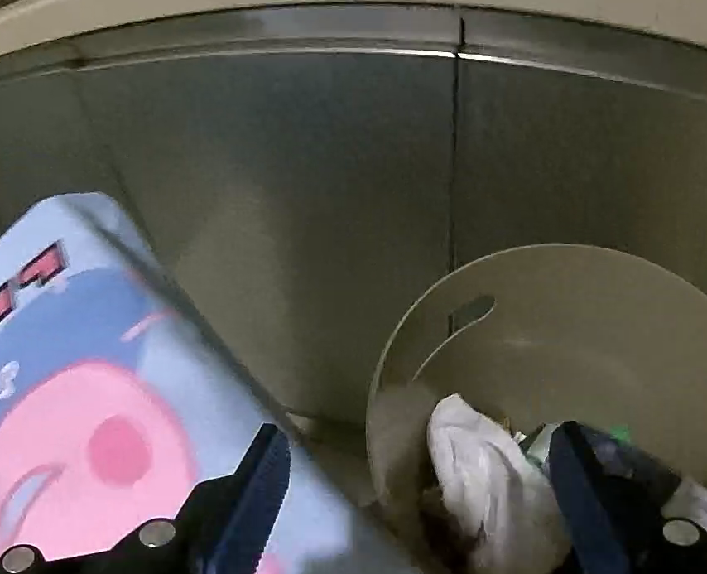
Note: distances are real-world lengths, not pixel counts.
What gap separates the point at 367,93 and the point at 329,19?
0.203 feet

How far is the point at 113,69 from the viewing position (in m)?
0.406

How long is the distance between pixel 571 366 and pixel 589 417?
0.141 feet

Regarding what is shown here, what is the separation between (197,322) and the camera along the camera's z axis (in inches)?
9.77

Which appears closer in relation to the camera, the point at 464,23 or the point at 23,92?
the point at 464,23

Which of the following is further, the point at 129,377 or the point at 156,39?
the point at 156,39

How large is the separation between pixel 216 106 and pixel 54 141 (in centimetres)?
26.5

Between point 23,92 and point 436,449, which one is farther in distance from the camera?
point 23,92

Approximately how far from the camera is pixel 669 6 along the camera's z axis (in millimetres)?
211

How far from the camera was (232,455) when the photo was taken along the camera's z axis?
18.8cm

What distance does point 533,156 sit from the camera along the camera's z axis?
33.7 cm

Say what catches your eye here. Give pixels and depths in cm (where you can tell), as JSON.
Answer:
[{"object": "crumpled white tissue", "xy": [492, 478], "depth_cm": 26.3}, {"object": "dark blue carton", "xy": [641, 465]}, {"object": "round cream trash bin", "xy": [599, 312], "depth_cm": 28.7}]

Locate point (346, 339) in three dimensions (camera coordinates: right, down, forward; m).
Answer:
(-0.009, 0.061, 0.590)

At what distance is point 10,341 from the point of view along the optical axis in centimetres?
23.7

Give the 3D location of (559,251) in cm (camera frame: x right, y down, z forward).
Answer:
(12.0, -2.1, 27.9)

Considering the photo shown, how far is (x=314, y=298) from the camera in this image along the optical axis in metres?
0.551

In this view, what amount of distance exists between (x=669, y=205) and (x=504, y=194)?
12.7 cm

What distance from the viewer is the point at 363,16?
30.6cm
